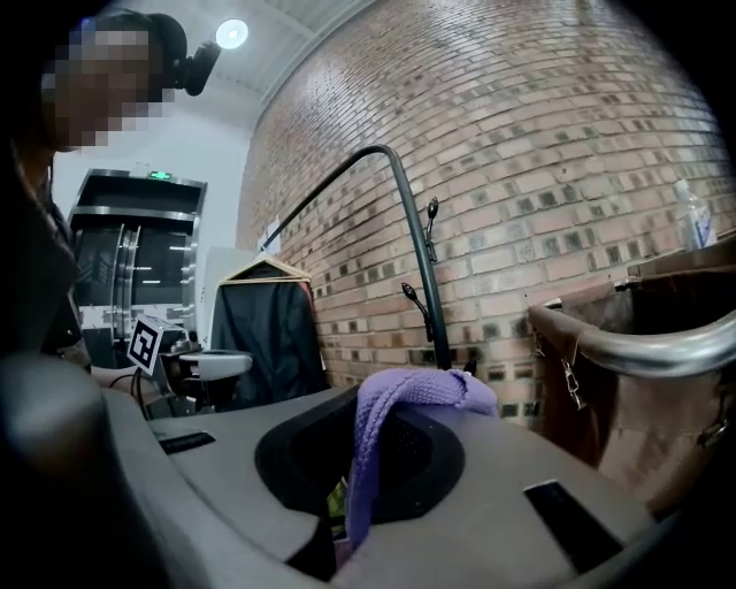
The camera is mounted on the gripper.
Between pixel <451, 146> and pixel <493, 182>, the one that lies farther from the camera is pixel <451, 146>.
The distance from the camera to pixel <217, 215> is 194.1 centimeters.
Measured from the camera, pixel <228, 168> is 206.9 centimeters away.
